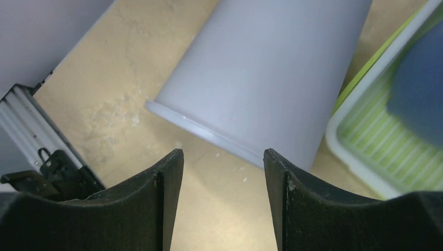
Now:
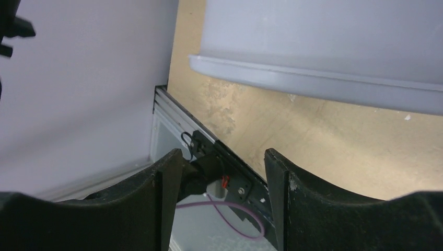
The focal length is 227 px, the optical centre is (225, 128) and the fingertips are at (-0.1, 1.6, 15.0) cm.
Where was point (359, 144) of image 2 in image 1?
[214, 191]
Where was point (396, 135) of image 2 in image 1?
[237, 189]
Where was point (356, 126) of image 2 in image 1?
[215, 178]
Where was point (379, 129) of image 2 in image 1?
[228, 183]
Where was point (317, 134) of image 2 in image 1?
[188, 179]
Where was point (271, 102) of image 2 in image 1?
[158, 146]
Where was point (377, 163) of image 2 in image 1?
[222, 207]
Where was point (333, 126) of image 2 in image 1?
[201, 175]
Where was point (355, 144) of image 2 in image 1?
[212, 191]
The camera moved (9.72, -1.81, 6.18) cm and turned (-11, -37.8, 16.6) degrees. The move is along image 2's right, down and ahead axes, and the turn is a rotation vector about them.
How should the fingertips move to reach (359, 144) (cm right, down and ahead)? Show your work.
Same point in image 1: (214, 191)
Lens distortion: small
Without the rotation = (214, 191) rotated by (11, 37.8, -16.6) degrees = (397, 129)
Shift in x = 397 - 359 = 38 px
Pixels from centre = 397 - 225 = 172 px
Depth = (focal length * move right - pixels from centre * move ahead) / shift = (227 * 9.72 - 172 * 6.18) / 38 = (2206.44 - 1062.96) / 38 = 1143.48 / 38 = 30.1 cm
Right of the camera ~ 18.0 cm
Down from the camera ~ 2.1 cm
From the fingertips = (right, down, depth) - fingertips = (18.0, 2.1, 30.1) - (-0.1, 1.6, 15.0) = (18.1, 0.5, 15.1) cm
If I closed now, would that point be between the fingertips? no
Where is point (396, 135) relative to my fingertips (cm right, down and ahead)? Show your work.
Same point in image 1: (237, 189)
Lens distortion: small, but the shift is too small to rely on once the turn is undone
Depth ~ 27.5 cm
Right of the camera ~ 21.1 cm
Down from the camera ~ 0.8 cm
From the fingertips = (right, down, depth) - fingertips = (21.1, 0.8, 27.5) - (-0.1, 1.6, 15.0) = (21.2, -0.8, 12.5) cm
If I closed now, would that point be between the fingertips? no
